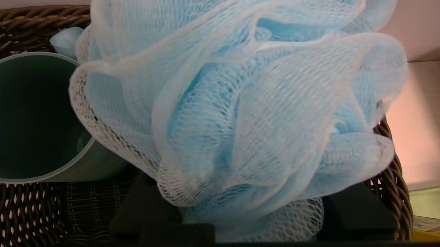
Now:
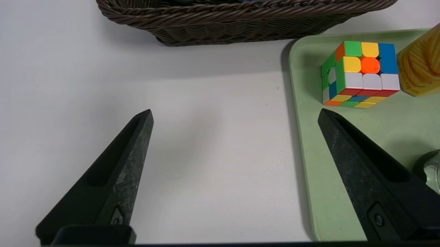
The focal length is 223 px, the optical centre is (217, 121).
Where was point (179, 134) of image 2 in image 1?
out of view
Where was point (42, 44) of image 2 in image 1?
out of view
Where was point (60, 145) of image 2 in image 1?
out of view
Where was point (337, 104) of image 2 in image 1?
out of view
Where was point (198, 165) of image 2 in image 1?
out of view
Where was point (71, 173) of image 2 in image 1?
out of view
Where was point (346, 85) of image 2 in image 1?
out of view
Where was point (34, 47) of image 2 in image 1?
out of view
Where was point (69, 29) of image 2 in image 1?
out of view
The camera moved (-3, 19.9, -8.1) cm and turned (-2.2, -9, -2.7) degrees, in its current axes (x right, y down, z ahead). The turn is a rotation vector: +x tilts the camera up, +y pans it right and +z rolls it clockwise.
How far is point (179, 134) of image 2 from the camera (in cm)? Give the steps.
In image 1: out of view, so can't triangulate
Depth by eye ≈ 27.9 cm
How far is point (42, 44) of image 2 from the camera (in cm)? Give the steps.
In image 1: out of view, so can't triangulate
Depth by eye ≈ 32.0 cm
